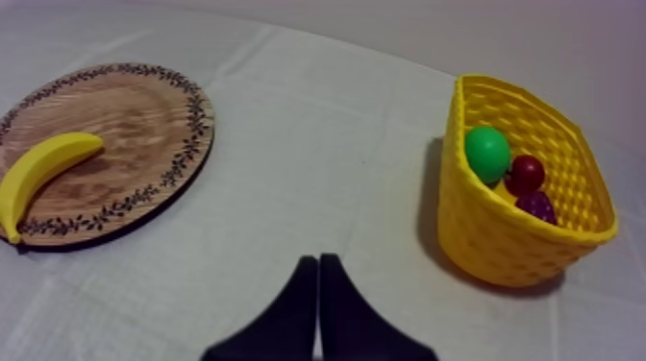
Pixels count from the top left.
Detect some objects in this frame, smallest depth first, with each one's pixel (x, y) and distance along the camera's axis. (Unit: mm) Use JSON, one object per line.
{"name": "yellow woven basket", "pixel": [482, 231], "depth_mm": 272}
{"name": "yellow banana", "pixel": [44, 160], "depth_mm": 283}
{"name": "purple toy grapes", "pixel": [536, 204], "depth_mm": 347}
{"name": "round wooden board", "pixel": [156, 126], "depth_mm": 378}
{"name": "green ball", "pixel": [488, 155], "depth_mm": 383}
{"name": "red toy fruit", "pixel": [526, 176], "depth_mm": 396}

